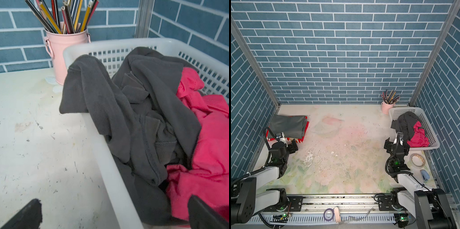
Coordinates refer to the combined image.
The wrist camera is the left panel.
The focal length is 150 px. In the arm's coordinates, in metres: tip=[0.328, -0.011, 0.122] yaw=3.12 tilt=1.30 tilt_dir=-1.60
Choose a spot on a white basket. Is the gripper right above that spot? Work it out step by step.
White basket: at (117, 45)
Where the gripper would land: (109, 212)
Error right in the picture: about 0.014 m
Error up in the picture: about 0.283 m
Picture right, in the arm's axes = (cos(yaw), sin(yaw)) = (cos(3.12), sin(3.12)) = (-1.000, 0.022)
Picture up, in the arm's axes = (-sin(yaw), cos(yaw)) = (-0.022, -1.000)
Move = error right * picture right + error up * picture up = 0.014 * (-1.000, 0.022) + 0.283 * (-0.022, -1.000) = (-0.020, -0.283) m
Goal = tip + move = (0.328, -0.011) + (-0.020, -0.283) = (0.308, -0.294) m
Distance to move = sqrt((-0.020)^2 + (-0.283)^2) = 0.284 m
Lined up (within 0.02 m)? 0.284 >= 0.02, so no
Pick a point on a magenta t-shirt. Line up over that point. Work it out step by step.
Magenta t-shirt: at (223, 153)
Where the gripper would land: (109, 212)
Error right in the picture: about 0.127 m
Error up in the picture: about 0.062 m
Picture right, in the arm's axes = (cos(yaw), sin(yaw)) = (cos(3.12), sin(3.12)) = (-1.000, 0.022)
Picture up, in the arm's axes = (-sin(yaw), cos(yaw)) = (-0.022, -1.000)
Move = error right * picture right + error up * picture up = 0.127 * (-1.000, 0.022) + 0.062 * (-0.022, -1.000) = (-0.128, -0.059) m
Goal = tip + move = (0.328, -0.011) + (-0.128, -0.059) = (0.200, -0.070) m
Distance to move = sqrt((-0.128)^2 + (-0.059)^2) = 0.141 m
Already lined up (within 0.02 m)? 0.141 >= 0.02, so no
